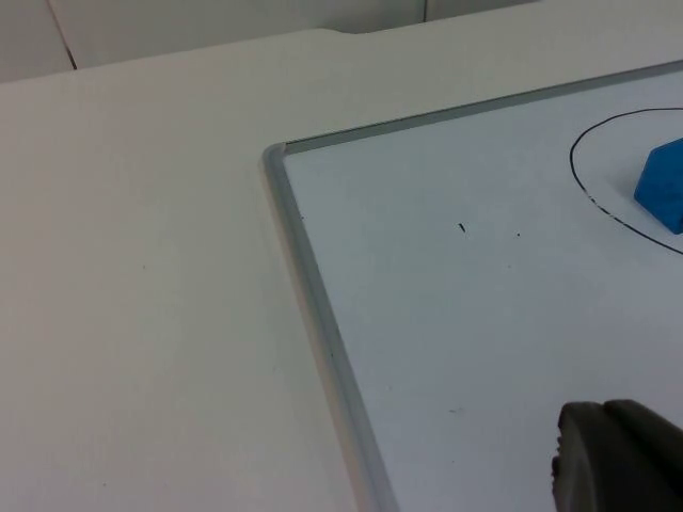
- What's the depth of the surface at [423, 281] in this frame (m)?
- The surface at [423, 281] sits about 0.491 m away.
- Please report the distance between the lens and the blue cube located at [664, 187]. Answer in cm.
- I'd say 50.9 cm.
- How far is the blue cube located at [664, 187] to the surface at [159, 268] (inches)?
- Roughly 15.5 in in a straight line.
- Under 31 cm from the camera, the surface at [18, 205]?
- Nope.
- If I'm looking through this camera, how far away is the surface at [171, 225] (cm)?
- Estimated at 54.0 cm.
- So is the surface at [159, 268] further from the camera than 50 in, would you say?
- Nope.
